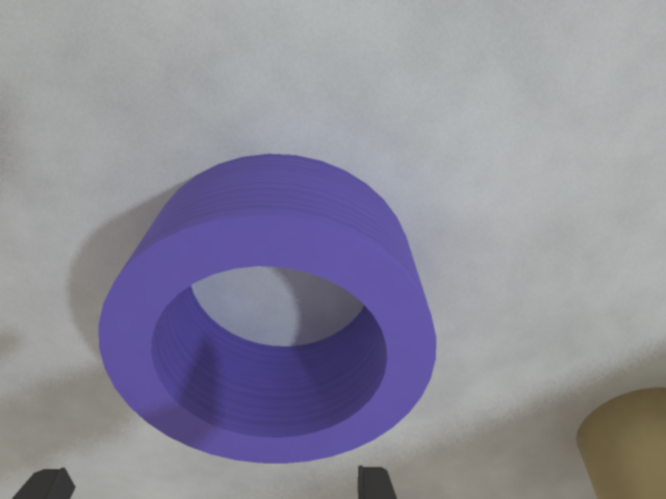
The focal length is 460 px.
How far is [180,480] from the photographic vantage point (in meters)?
0.263

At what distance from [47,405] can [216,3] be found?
8.11 inches

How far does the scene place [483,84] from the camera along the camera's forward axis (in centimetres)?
15.1

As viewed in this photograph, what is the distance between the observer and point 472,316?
0.204 metres

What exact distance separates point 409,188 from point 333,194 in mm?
40

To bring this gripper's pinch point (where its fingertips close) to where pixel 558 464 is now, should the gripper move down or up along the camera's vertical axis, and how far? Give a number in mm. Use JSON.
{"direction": "down", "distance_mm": 72}

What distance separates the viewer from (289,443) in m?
0.171

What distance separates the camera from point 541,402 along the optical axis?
23.5 centimetres

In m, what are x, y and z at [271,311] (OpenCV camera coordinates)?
(-0.027, 0.027, 0.199)

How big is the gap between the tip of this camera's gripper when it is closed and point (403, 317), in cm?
6.8

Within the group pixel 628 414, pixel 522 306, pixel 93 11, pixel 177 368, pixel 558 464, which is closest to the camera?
pixel 93 11

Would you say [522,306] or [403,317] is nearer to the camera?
[403,317]

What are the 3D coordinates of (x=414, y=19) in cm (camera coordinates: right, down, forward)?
(2.5, -7.1, 14.1)

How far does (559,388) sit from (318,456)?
130 millimetres

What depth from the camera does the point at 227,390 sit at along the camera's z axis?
0.180 metres

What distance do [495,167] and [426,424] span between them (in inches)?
5.65

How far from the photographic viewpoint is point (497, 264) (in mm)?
189

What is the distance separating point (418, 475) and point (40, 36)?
271 millimetres

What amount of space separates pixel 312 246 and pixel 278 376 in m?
0.089

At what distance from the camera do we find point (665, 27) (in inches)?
5.66

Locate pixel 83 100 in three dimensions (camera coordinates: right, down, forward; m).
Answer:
(-0.082, -0.049, 0.151)

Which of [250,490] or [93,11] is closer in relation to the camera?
[93,11]

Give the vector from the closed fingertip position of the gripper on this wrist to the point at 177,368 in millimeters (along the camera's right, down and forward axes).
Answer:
(-29, -8, 62)

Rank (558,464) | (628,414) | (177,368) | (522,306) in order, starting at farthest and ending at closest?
(558,464), (628,414), (522,306), (177,368)

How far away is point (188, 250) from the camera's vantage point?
4.97 inches

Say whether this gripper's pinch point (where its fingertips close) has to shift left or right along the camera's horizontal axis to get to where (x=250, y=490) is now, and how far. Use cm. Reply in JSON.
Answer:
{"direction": "left", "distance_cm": 2.2}
